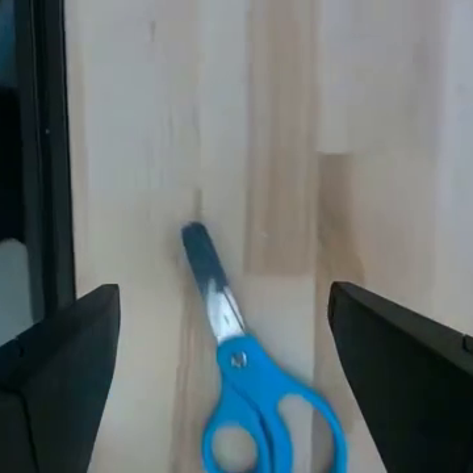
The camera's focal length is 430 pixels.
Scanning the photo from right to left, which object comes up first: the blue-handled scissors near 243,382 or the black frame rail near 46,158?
The blue-handled scissors
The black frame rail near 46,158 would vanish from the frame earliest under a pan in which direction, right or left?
Right
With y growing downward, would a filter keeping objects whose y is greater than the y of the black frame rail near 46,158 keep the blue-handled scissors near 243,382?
Yes
